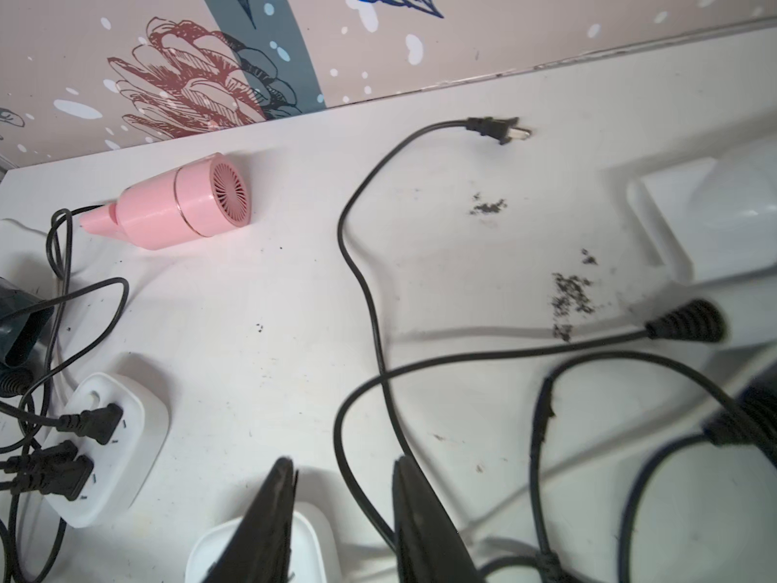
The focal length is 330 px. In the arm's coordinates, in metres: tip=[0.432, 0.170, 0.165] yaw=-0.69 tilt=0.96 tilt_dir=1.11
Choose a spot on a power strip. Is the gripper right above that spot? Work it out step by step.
Power strip: pixel (123, 460)
Where the gripper would land: (413, 468)
Gap right in the image ≈ -0.221 m
Gap up in the image ≈ 0.004 m
Image right, in the arm's axes = (cos(yaw), sin(yaw)) = (cos(-0.69), sin(-0.69)) = (0.771, -0.637)
Image up, in the arm's axes = (-sin(yaw), cos(yaw)) = (0.637, 0.771)
Move = gap right * image right + gap up * image up = -0.221 * (0.771, -0.637) + 0.004 * (0.637, 0.771) = (-0.168, 0.144) m
New position = tip + move = (0.432, 0.170) + (-0.168, 0.144) = (0.264, 0.314) m
Distance to move = sqrt((-0.168)^2 + 0.144^2) = 0.221 m
Lined up (within 0.02 m)? 0.221 >= 0.02, so no
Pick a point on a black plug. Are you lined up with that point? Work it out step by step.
Black plug: pixel (502, 130)
Where the gripper would land: (413, 468)
Gap right in the image ≈ 0.101 m
Gap up in the image ≈ 0.245 m
Image right, in the arm's axes = (cos(yaw), sin(yaw)) = (cos(-0.69), sin(-0.69)) = (0.771, -0.637)
Image up, in the arm's axes = (-sin(yaw), cos(yaw)) = (0.637, 0.771)
Move = gap right * image right + gap up * image up = 0.101 * (0.771, -0.637) + 0.245 * (0.637, 0.771) = (0.234, 0.125) m
New position = tip + move = (0.432, 0.170) + (0.234, 0.125) = (0.666, 0.295) m
Distance to move = sqrt(0.234^2 + 0.125^2) = 0.265 m
Lined up (within 0.02 m)? 0.265 >= 0.02, so no
